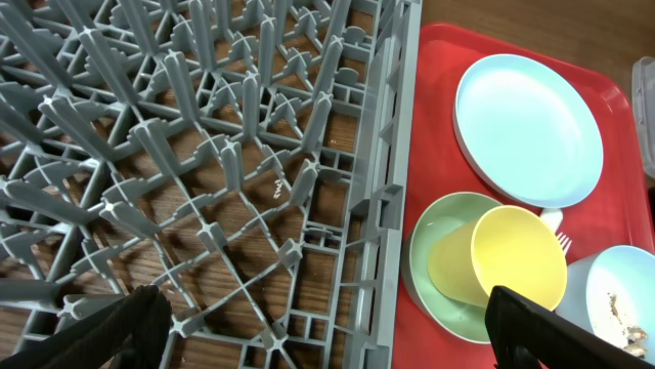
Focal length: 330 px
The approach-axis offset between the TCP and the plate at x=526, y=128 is 0.300 m.
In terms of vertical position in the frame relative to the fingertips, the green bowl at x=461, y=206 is further up.
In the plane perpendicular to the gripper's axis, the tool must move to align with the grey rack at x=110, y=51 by 0.150 m to the left and 0.055 m up.
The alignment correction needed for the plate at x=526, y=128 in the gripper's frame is 0.228 m to the right and 0.036 m down.
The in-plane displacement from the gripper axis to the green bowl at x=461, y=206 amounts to 0.120 m to the right and 0.076 m down.
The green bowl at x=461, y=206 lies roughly 0.236 m from the fingertips.
